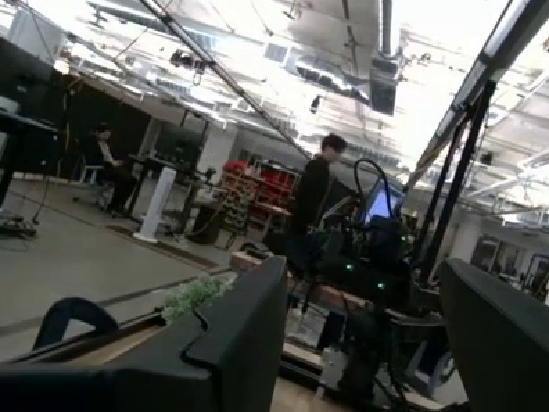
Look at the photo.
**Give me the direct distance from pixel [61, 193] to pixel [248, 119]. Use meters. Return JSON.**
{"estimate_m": 2.265}

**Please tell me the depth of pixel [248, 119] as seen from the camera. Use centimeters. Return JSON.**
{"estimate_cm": 522.7}

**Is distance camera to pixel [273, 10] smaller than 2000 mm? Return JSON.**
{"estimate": false}

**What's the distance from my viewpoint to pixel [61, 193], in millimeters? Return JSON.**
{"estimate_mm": 5386}

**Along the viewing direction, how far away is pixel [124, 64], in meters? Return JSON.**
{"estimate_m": 5.123}

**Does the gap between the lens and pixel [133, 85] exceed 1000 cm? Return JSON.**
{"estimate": false}

